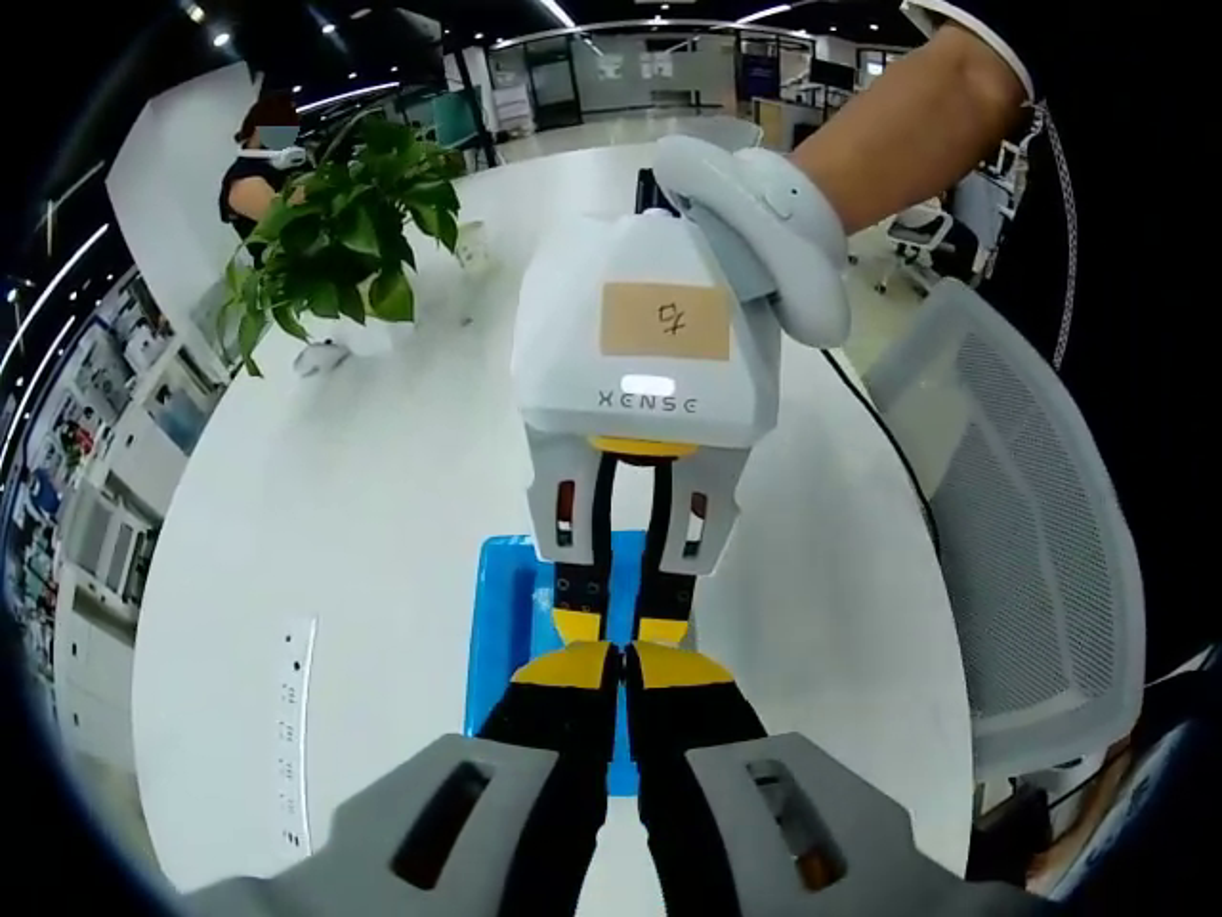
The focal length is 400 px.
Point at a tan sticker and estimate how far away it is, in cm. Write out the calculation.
Location: (652, 319)
Endpoints: (601, 317), (731, 324)
Span in pixels = √((731 - 601)² + (324 - 317)²) = 130 px
Real span ≈ 2.7 cm
Depth = focal length · real span / span in pixels = 400 · 2.7 / 130 = 8.3 cm
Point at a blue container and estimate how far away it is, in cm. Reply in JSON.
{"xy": [510, 629], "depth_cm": 27.2}
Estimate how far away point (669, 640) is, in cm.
16.1
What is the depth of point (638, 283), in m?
0.080
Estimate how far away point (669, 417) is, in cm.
8.2
